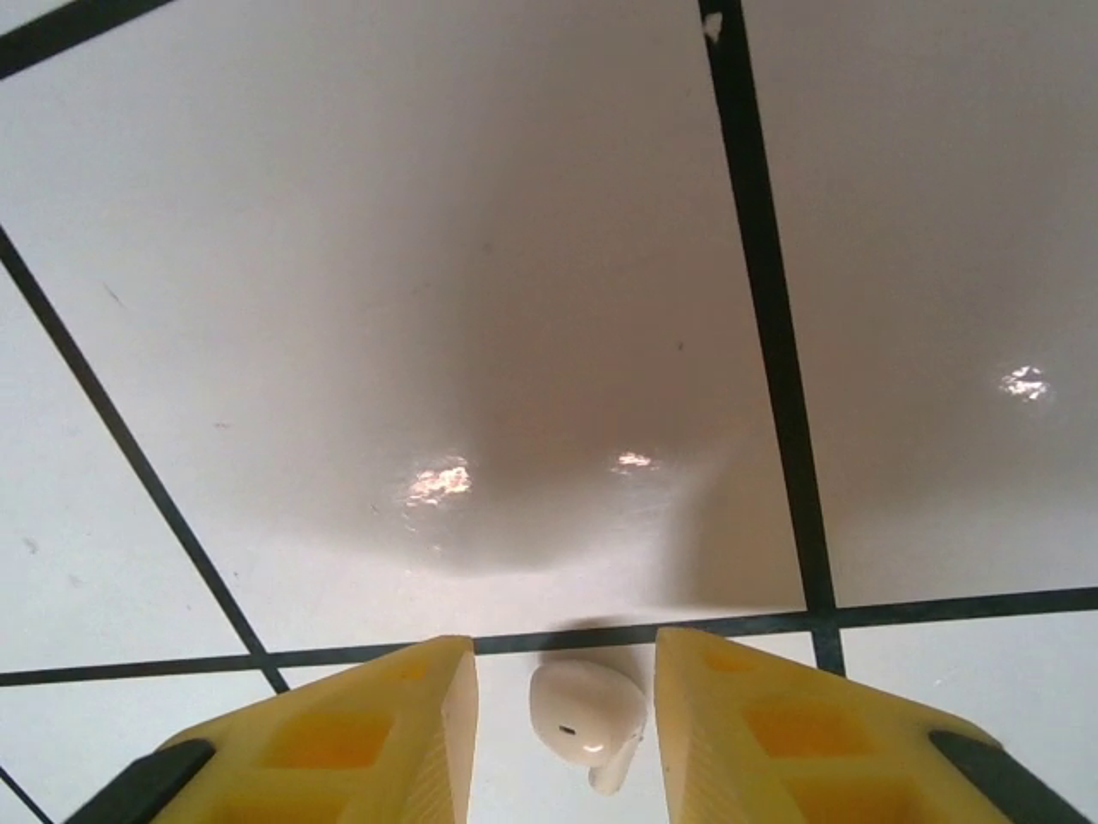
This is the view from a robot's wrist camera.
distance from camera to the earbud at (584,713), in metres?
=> 0.101 m
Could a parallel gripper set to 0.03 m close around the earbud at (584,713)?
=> yes
